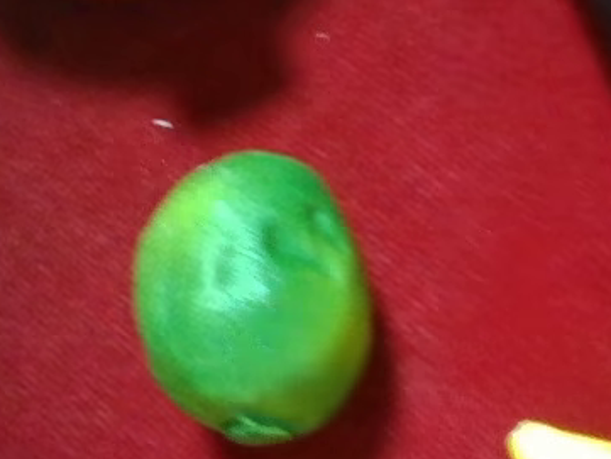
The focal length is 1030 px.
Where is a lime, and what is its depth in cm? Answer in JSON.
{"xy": [253, 295], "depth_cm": 26.0}
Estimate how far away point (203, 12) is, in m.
0.353
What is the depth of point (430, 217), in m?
0.328
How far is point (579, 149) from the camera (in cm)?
32.9
